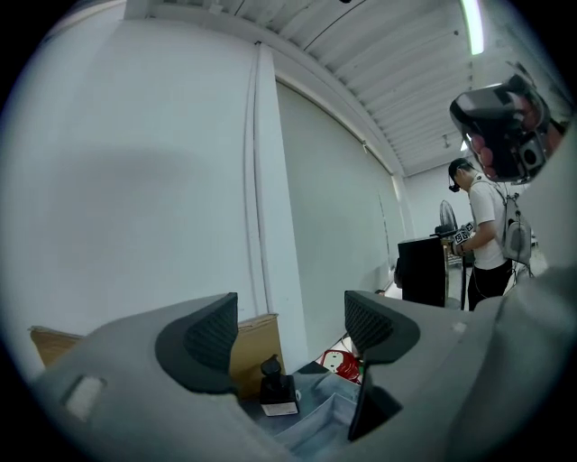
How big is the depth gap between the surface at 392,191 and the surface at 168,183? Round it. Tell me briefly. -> 92 inches more distance.
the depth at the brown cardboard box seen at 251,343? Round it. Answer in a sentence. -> I'd say 9 inches.
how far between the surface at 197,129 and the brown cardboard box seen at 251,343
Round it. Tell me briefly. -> 22 inches or so.
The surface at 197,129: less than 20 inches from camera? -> Yep
